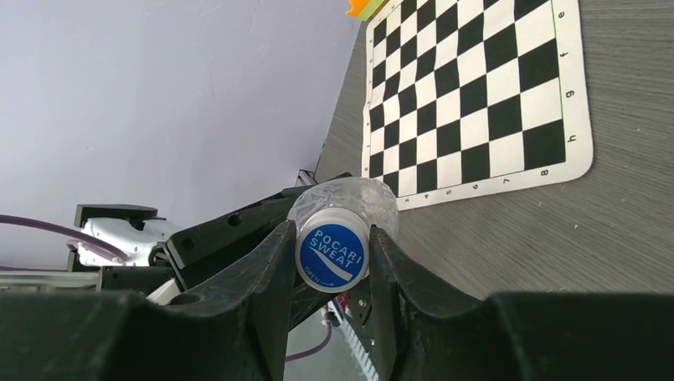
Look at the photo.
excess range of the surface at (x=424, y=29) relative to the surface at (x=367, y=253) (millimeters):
333
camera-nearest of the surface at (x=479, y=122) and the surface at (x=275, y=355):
surface at (x=275, y=355)
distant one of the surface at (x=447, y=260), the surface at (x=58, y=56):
surface at (x=58, y=56)
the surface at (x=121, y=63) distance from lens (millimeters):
623
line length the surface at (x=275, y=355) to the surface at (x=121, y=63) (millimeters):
684
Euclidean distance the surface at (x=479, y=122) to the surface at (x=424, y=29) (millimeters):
180
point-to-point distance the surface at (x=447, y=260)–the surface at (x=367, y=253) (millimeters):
271
